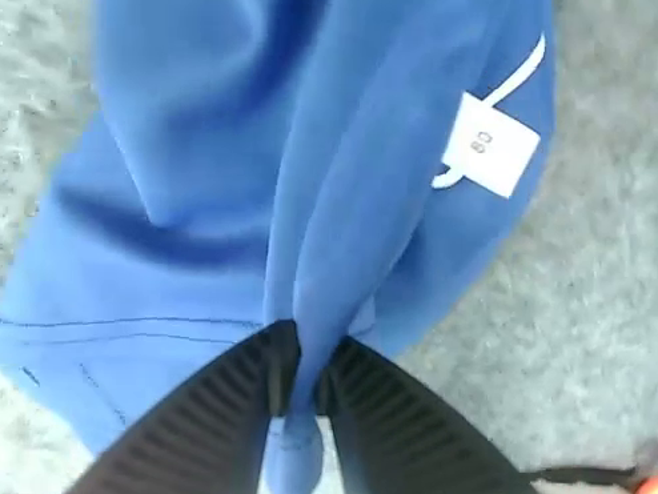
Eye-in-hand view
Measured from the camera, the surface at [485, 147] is 177 millimeters away.
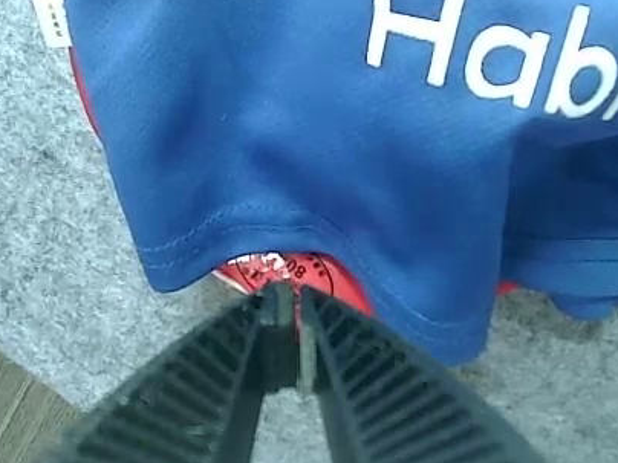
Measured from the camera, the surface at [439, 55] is 125 millimeters away.
